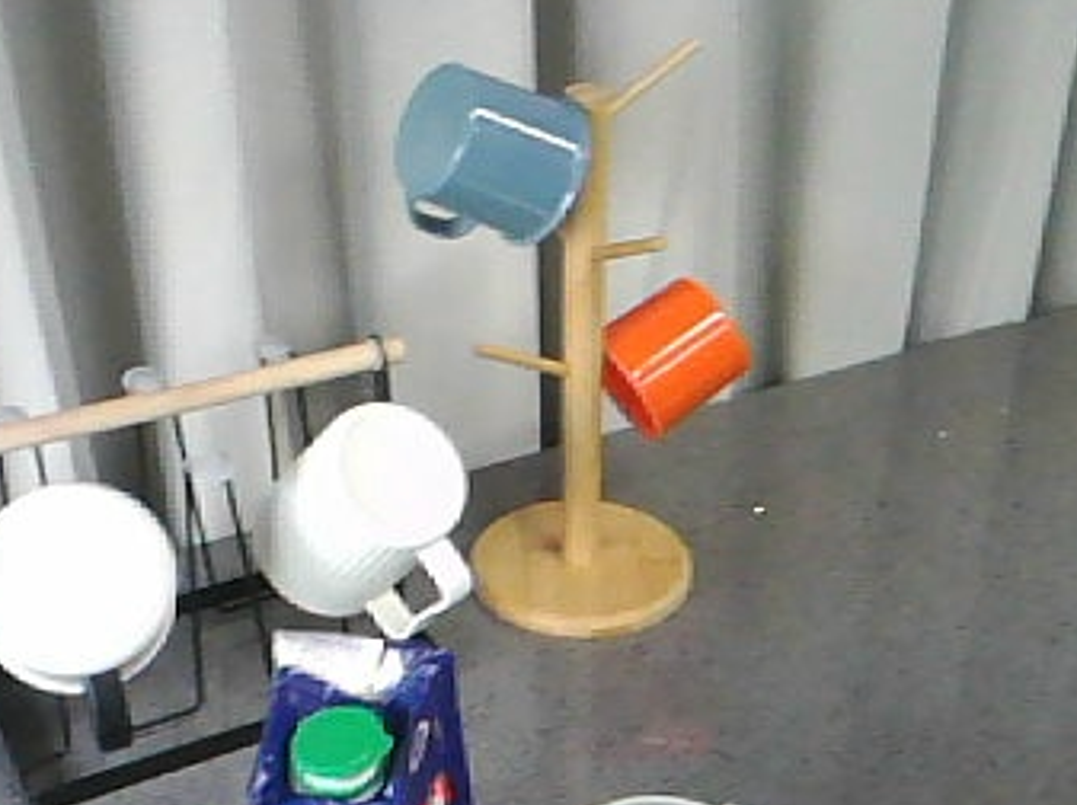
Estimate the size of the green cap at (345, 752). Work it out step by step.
Physical span ~ 3.2 cm
Edges: (292, 752), (388, 752)
Apparent span = 388 - 292 = 96 px
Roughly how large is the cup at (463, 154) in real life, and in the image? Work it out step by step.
Physical span ~ 9.8 cm
Edges: (396, 133), (576, 191)
Apparent span = sqrt((576 - 396)**2 + (191 - 133)**2) = 189 px
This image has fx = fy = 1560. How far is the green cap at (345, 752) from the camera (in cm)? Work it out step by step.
Depth = focal length * physical span / apparent span = 1560 * 3.2 / 96 = 52.0 cm
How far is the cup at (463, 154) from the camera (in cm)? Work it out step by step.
Depth = focal length * physical span / apparent span = 1560 * 9.8 / 189 = 80.9 cm
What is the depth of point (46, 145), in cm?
81.9
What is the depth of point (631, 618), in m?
0.874
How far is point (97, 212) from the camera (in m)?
0.860
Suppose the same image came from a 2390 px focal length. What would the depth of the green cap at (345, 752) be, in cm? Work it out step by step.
Depth = focal length * physical span / apparent span = 2390 * 3.2 / 96 = 79.7 cm
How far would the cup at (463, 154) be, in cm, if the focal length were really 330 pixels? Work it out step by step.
Depth = focal length * physical span / apparent span = 330 * 9.8 / 189 = 17.1 cm
